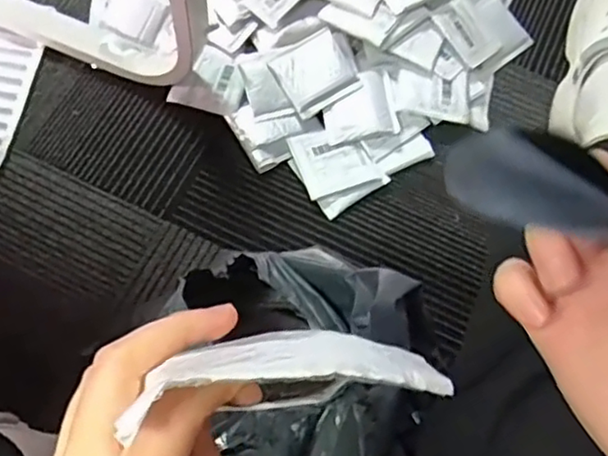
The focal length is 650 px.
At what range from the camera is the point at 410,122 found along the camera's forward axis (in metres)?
0.969

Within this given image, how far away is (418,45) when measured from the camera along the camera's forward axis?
1.006 meters

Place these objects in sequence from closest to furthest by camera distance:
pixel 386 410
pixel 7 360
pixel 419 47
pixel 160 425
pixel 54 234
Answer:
1. pixel 160 425
2. pixel 386 410
3. pixel 7 360
4. pixel 54 234
5. pixel 419 47

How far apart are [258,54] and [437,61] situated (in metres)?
0.273

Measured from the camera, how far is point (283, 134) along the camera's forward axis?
97.3cm

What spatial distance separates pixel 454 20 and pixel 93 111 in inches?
22.69

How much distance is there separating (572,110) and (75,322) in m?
0.756

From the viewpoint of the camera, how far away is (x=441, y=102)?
3.239 feet

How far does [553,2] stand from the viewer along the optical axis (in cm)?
116.6

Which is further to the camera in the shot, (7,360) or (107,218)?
(107,218)

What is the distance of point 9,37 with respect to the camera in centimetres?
103.4

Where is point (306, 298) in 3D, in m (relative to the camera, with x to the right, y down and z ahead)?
(0.002, 0.061, 0.564)

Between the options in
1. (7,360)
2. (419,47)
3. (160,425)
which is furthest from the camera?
(419,47)

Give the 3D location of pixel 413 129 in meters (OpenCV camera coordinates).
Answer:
(0.162, -0.145, 0.971)

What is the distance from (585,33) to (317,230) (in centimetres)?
50.4

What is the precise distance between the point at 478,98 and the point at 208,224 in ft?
1.527

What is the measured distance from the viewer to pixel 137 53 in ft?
3.228

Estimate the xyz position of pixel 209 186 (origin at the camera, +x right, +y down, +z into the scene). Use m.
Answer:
(-0.138, -0.061, 0.949)

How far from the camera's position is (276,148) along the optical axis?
959 millimetres

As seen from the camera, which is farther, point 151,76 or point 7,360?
point 151,76

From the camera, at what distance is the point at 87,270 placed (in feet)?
2.885

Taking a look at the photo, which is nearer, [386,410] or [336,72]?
[386,410]

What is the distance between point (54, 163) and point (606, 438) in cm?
86.3
